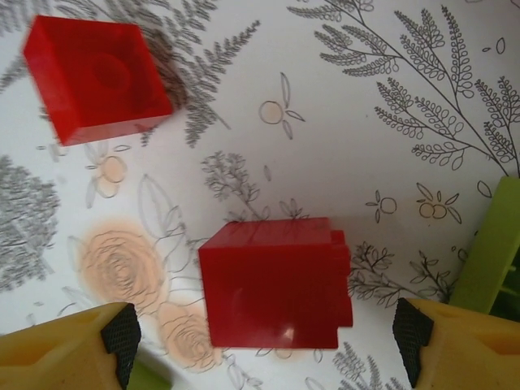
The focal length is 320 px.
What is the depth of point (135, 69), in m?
0.10
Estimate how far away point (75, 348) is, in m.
0.07
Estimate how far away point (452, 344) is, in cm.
6.7
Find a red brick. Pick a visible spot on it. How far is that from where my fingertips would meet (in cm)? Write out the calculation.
Where the fingertips would meet: at (266, 315), depth ≈ 9.3 cm
Red brick: at (275, 280), depth ≈ 8.8 cm
Forward = object depth − fingertip depth = 8.8 − 9.3 = -0.5 cm
Right of the fingertips ≈ 0.2 cm
Down from the fingertips ≈ -1.2 cm
Distance = √(forward² + right² + down²) = √((-0.5)² + 0.2² + (-1.2)²) = 1.3 cm
